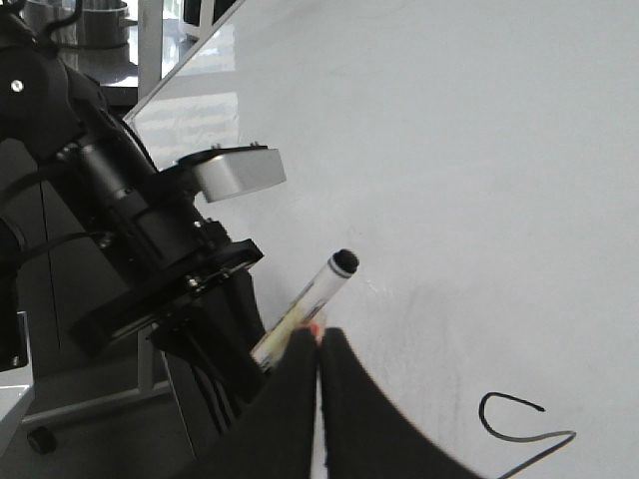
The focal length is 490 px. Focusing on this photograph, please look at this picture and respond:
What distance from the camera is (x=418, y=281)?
1.294ft

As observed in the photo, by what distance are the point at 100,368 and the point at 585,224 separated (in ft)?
4.60

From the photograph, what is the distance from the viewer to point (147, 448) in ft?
4.08

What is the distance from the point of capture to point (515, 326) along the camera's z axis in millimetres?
338

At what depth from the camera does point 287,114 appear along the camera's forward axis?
59.0cm

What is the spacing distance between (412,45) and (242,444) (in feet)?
1.67

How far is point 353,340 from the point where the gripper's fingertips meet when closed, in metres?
0.29

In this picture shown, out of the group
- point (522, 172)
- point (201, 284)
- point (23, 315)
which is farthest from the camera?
point (23, 315)

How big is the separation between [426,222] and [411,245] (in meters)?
0.02

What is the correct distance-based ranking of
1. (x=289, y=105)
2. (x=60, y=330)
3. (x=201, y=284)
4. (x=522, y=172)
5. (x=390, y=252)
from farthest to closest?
(x=60, y=330), (x=289, y=105), (x=390, y=252), (x=522, y=172), (x=201, y=284)

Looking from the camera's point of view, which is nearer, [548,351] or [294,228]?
[548,351]

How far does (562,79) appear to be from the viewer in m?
0.40

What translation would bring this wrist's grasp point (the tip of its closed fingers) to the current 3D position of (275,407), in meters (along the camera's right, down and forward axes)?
(-0.008, -0.003, -0.039)

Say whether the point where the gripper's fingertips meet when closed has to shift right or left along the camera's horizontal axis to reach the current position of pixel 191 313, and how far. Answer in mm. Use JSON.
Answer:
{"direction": "left", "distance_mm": 74}

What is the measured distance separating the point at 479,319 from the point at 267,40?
0.50m

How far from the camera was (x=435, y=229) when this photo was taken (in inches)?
16.09

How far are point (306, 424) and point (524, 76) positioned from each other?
1.373 feet

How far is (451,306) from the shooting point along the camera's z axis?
369 mm

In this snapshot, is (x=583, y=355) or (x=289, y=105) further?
(x=289, y=105)

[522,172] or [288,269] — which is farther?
[288,269]

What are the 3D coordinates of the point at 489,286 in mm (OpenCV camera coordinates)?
(122, 43, 361)

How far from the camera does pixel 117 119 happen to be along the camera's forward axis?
306mm

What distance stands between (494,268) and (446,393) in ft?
0.32

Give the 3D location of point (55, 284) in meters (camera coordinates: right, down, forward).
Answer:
(-0.658, 0.137, 1.209)

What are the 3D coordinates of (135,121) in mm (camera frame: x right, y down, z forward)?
(-317, -181, 828)

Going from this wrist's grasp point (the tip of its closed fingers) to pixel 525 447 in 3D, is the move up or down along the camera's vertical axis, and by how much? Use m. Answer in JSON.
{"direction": "down", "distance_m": 0.102}

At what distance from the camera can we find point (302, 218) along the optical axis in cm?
50.3
